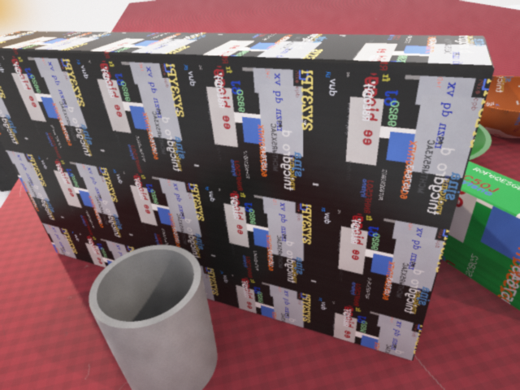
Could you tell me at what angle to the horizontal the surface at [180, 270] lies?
90°
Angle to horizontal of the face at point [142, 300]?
89°
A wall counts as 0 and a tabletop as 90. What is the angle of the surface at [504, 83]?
8°
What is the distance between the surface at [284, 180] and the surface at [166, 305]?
3.8 in
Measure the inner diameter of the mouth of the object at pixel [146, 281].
1.6 in
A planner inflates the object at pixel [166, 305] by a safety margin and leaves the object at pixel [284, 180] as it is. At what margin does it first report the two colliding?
0.7 in
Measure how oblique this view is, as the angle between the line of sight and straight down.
56°
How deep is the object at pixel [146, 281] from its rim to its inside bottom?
2.1 in
